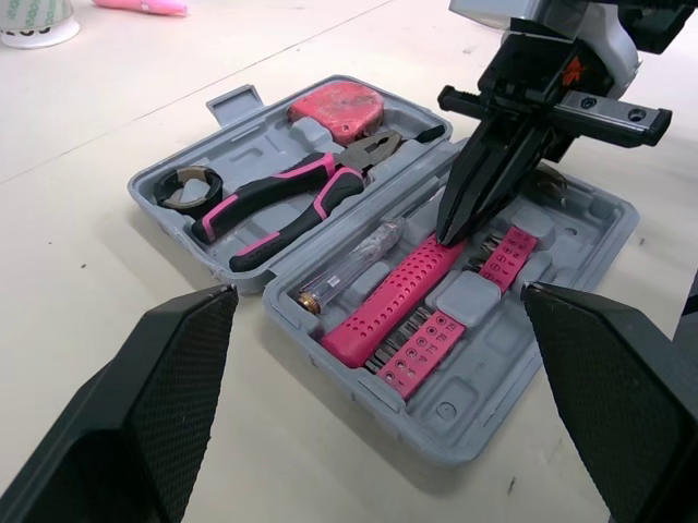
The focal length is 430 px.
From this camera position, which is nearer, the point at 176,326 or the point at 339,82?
the point at 176,326

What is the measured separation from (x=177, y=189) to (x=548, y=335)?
250 mm

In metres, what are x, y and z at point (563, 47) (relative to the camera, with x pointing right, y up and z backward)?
(0.094, 0.093, -0.184)

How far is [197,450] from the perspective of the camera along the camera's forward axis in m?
0.078

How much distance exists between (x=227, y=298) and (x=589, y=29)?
0.182 meters

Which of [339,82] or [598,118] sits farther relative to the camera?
[339,82]

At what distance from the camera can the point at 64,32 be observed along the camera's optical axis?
0.465 metres

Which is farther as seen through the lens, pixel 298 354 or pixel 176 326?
pixel 298 354

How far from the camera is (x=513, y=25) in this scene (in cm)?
16.9

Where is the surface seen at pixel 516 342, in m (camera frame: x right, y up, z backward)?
(0.079, -0.038, -0.200)

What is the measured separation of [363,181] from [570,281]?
0.441 feet

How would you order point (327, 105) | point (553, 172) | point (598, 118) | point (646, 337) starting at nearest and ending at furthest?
point (646, 337), point (598, 118), point (553, 172), point (327, 105)

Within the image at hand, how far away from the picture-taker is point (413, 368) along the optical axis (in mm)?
184

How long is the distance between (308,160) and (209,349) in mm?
207

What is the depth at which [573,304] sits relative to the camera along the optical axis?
0.079 m

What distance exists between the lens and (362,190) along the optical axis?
270mm

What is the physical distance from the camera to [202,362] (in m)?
0.080

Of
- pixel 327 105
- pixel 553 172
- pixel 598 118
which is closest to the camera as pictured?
pixel 598 118

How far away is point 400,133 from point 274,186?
0.332ft

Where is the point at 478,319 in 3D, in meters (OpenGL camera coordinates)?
(0.061, -0.026, -0.197)

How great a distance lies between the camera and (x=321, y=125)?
30.9cm

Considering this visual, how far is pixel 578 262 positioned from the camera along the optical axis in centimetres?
23.3

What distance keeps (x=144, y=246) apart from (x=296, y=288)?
107 millimetres
